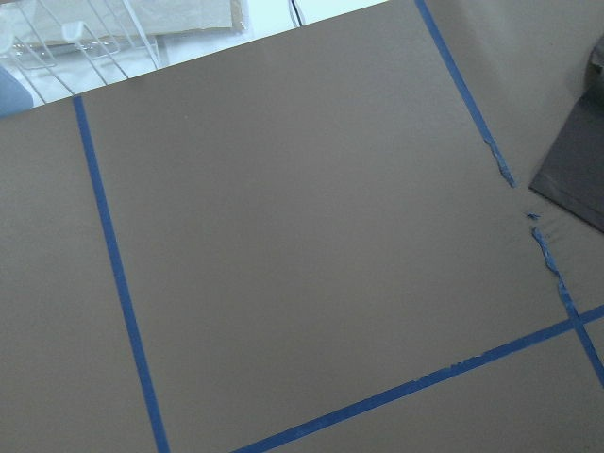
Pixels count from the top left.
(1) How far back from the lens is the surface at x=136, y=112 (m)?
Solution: About 0.474 meters.
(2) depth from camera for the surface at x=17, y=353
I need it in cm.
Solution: Estimated at 41.2 centimeters.
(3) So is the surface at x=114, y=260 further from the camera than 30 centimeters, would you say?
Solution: Yes
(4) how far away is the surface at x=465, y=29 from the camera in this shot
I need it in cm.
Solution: It's about 50.1 centimeters away.
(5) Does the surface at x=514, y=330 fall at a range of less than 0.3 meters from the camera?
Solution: No
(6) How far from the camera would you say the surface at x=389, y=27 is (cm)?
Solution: It's 50.1 centimeters away.
